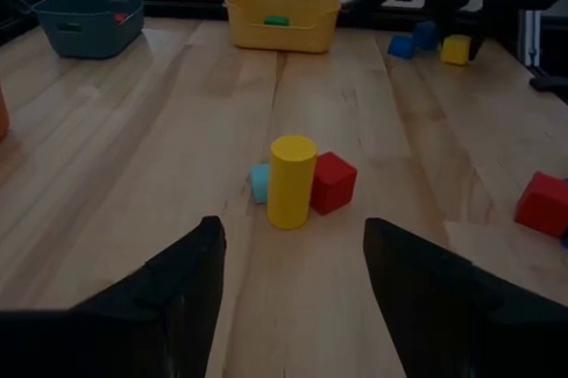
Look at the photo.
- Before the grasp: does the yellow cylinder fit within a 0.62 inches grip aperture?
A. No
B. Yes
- A. No
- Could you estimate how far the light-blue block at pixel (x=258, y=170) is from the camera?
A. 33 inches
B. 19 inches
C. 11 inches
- C. 11 inches
